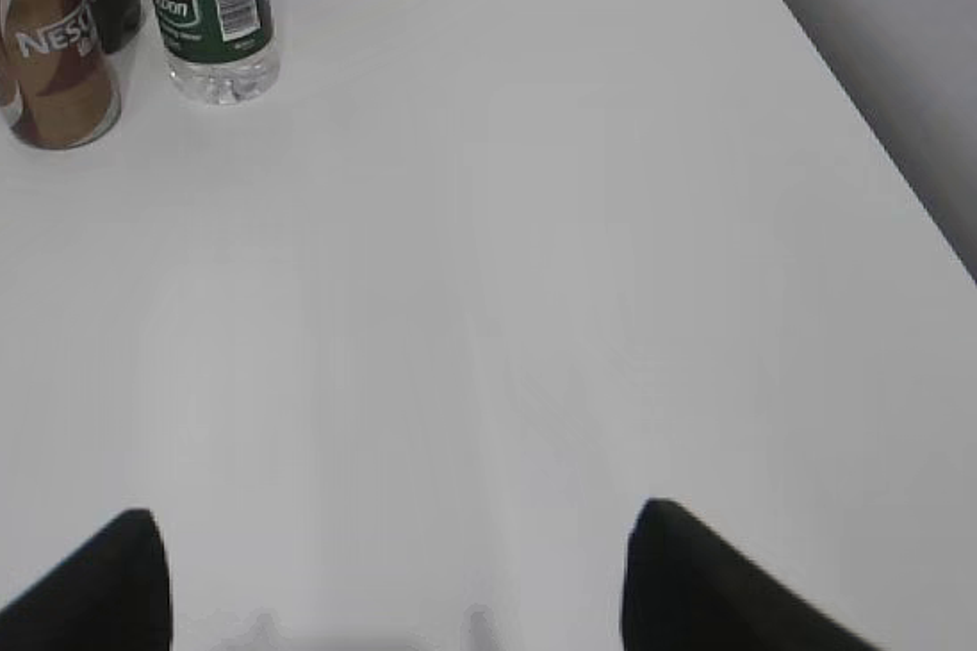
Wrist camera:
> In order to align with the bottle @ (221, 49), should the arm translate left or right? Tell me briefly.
It's left for the bottle @ (221, 49).
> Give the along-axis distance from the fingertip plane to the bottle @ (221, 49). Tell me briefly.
About 253 mm.
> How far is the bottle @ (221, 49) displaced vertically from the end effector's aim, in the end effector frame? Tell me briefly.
53 mm up.
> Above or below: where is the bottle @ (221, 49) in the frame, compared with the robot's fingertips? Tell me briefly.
The bottle @ (221, 49) appears above the robot's fingertips in the frame.
